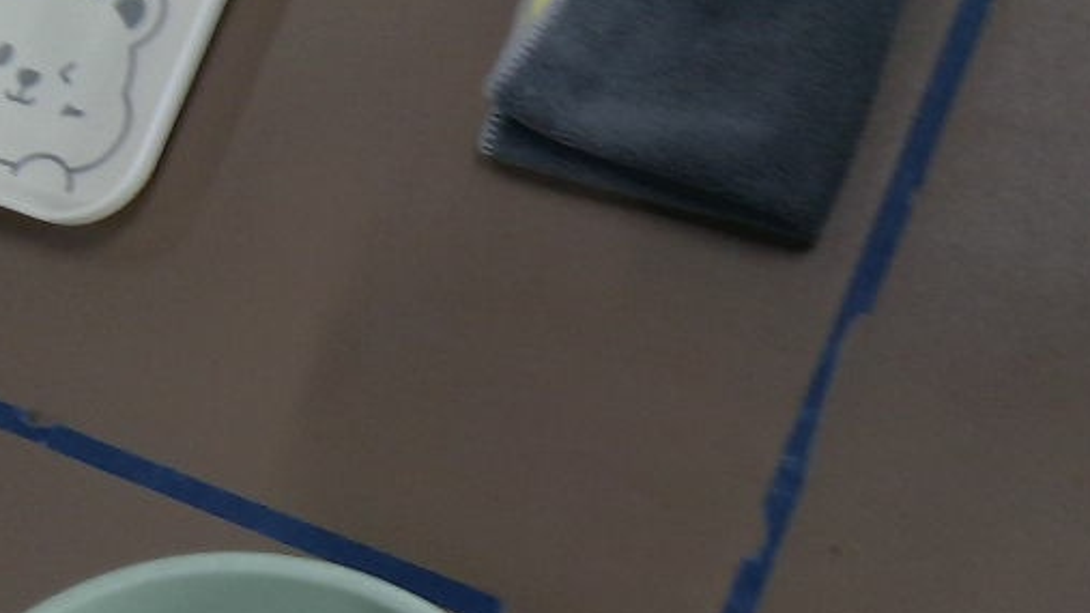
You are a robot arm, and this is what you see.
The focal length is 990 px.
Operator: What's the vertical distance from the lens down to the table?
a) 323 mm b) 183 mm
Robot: a
